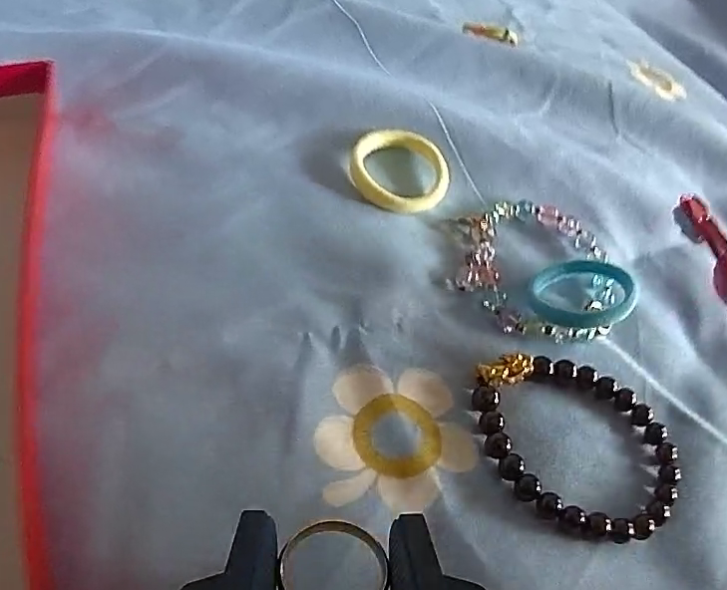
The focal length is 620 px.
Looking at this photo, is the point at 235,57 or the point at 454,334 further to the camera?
the point at 235,57

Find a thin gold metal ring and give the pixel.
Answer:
[335,576]

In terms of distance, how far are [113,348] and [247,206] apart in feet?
0.23

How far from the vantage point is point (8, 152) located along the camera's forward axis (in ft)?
0.66

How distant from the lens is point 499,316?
19.8 cm

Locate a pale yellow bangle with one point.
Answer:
(400, 172)

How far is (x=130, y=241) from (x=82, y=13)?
155 mm

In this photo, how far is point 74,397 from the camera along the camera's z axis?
0.15 meters

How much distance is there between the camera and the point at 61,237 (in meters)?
0.18

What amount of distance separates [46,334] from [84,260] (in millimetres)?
29

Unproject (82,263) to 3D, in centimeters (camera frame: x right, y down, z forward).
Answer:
(-8.7, -1.2, 17.8)

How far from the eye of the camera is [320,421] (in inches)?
6.37

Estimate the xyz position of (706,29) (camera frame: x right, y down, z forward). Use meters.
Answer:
(0.321, -0.259, 0.477)

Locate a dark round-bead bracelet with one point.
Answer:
[579, 449]

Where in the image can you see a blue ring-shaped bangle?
(584, 295)

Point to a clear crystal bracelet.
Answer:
[510,250]

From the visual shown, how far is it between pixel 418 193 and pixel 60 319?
0.425 feet

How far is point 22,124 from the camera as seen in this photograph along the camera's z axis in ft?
0.69

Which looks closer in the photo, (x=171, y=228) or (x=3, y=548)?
(x=3, y=548)

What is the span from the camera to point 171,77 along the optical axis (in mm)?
232

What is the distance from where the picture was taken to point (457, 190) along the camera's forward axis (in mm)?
228

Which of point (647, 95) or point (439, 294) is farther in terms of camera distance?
point (647, 95)
